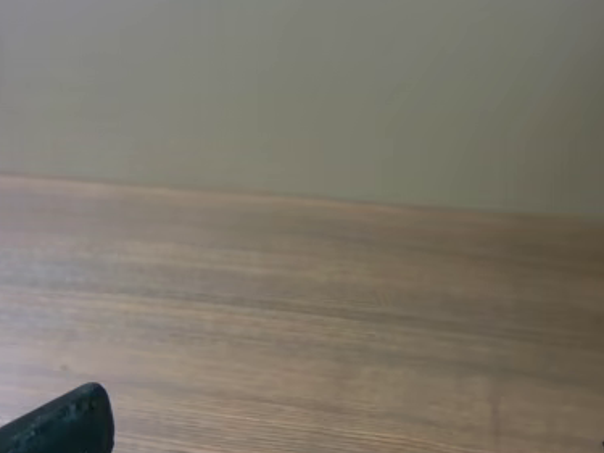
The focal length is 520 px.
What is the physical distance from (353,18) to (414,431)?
412mm

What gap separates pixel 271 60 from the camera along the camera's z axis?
58.3 cm

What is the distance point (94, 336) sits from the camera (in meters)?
0.420

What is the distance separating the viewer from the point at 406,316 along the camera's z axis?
42.7cm

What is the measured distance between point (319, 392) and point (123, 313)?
0.184 metres

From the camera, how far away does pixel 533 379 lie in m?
0.357

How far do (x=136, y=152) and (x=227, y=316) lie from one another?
1.054 feet

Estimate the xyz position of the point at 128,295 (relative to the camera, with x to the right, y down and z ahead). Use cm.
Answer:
(-14.5, 5.9, 46.6)

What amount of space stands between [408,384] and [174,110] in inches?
16.98

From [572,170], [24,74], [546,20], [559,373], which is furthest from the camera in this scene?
[24,74]

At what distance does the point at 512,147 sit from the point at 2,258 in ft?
1.744

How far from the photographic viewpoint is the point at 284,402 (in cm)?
35.1

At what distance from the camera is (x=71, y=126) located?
67.5cm

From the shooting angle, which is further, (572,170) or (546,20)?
(572,170)

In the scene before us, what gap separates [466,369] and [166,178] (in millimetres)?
451

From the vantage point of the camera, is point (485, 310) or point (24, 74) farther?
point (24, 74)

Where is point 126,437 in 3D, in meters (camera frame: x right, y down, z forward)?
(-0.104, 0.127, 0.330)

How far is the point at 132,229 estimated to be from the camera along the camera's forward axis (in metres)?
0.579

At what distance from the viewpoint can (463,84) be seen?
54.7 cm

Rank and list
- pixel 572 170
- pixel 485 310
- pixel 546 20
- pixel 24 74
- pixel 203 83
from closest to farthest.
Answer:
pixel 485 310
pixel 546 20
pixel 572 170
pixel 203 83
pixel 24 74

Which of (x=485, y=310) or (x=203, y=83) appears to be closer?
(x=485, y=310)

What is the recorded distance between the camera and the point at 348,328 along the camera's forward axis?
0.417 m

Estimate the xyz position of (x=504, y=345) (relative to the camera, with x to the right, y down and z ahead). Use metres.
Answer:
(0.159, 0.093, 0.391)
